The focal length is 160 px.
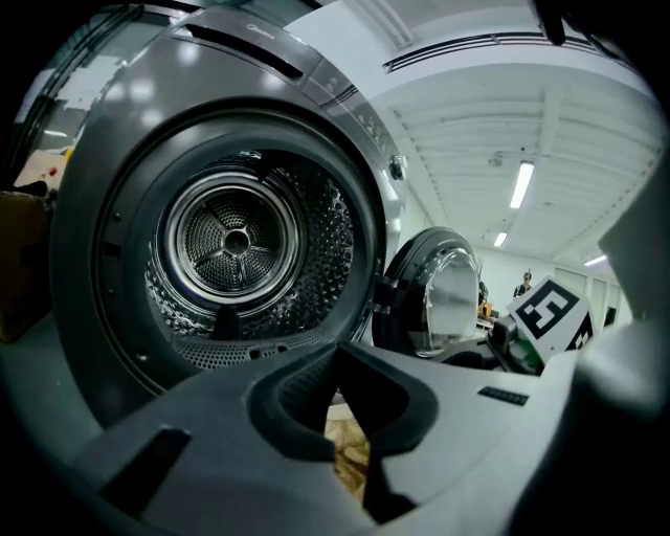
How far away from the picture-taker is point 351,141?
205 millimetres

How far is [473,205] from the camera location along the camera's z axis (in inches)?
109.27

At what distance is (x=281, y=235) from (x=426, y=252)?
0.570 meters

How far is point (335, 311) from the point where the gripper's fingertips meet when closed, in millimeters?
295

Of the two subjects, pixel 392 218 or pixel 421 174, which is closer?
pixel 392 218

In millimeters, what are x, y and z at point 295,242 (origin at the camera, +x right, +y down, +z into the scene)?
(-178, -113, 689)

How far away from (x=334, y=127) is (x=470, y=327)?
2.199 ft

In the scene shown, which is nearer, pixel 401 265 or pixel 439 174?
pixel 401 265

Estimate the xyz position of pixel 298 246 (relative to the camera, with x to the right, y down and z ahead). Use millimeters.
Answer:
(-165, -94, 694)

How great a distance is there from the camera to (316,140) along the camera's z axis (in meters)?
0.184

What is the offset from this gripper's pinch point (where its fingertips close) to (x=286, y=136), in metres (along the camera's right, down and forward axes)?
(-0.068, -0.214, 0.047)

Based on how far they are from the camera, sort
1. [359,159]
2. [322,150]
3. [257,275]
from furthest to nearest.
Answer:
[257,275] > [359,159] > [322,150]

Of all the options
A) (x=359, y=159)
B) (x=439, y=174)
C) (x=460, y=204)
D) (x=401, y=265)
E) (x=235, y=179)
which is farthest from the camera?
(x=460, y=204)

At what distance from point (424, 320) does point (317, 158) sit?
1.280 ft

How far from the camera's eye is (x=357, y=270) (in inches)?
15.01

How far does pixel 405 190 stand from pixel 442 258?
0.210 m

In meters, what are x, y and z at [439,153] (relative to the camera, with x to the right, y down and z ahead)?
(1.621, -1.794, 1.900)

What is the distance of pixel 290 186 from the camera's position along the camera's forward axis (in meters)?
0.594

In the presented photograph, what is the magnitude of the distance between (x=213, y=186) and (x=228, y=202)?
0.080m

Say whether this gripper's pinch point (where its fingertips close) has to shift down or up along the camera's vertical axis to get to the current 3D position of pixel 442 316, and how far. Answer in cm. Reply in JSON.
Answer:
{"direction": "down", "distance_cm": 7.7}

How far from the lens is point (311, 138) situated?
0.583ft

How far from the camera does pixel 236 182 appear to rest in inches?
18.82

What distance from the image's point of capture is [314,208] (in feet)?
2.043

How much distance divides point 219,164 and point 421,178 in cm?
316.8

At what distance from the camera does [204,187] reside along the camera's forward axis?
0.414 metres

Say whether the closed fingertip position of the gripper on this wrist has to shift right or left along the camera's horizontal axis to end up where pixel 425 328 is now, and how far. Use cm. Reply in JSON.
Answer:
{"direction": "right", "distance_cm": 20.7}
